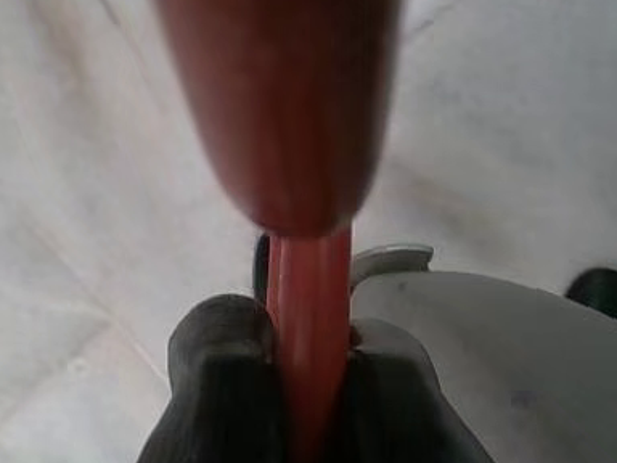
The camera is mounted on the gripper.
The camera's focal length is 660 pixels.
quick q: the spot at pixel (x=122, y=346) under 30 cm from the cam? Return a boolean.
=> false
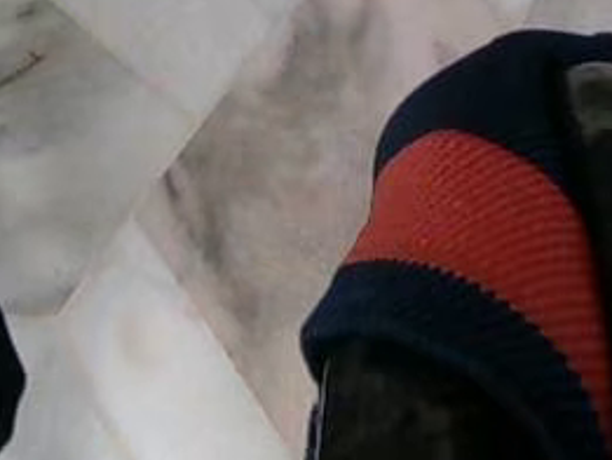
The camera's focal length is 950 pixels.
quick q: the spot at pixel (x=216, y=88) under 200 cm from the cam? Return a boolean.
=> true
